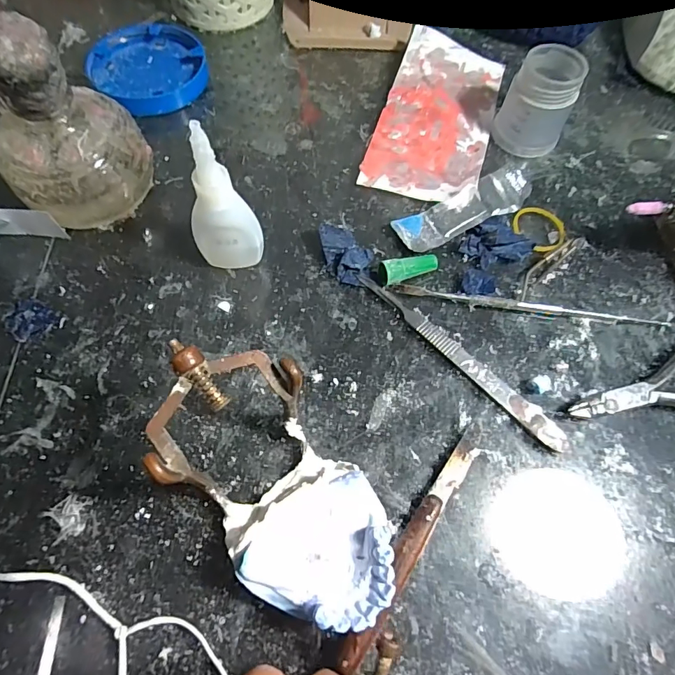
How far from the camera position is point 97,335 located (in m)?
0.240

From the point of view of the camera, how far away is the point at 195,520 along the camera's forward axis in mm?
202

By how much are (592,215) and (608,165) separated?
0.048 m

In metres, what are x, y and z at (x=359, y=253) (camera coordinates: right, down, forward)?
(0.013, -0.048, 0.260)

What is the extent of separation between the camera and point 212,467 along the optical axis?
0.698ft

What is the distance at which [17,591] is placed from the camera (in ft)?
0.617

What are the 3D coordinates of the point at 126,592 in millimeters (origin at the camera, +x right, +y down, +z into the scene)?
(-89, 108, 190)

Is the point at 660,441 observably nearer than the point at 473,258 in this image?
Yes

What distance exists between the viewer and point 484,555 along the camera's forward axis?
0.200 m

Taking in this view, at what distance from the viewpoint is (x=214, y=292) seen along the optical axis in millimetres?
252

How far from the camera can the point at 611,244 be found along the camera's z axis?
0.898ft

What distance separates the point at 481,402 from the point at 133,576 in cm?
17.9

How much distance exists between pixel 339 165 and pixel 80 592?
0.268 meters

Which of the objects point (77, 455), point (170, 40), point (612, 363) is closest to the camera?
point (77, 455)

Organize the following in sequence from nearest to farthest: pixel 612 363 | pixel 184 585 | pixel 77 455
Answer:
pixel 184 585 < pixel 77 455 < pixel 612 363

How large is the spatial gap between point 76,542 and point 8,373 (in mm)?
96

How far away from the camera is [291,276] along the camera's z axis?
10.20 inches

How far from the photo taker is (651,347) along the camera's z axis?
0.805ft

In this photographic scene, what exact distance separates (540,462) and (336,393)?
104 millimetres

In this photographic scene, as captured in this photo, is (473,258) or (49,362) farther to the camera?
(473,258)

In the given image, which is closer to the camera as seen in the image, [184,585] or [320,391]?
[184,585]

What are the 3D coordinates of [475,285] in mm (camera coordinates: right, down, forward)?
(78, -29, 255)

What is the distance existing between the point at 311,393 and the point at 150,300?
0.106 m
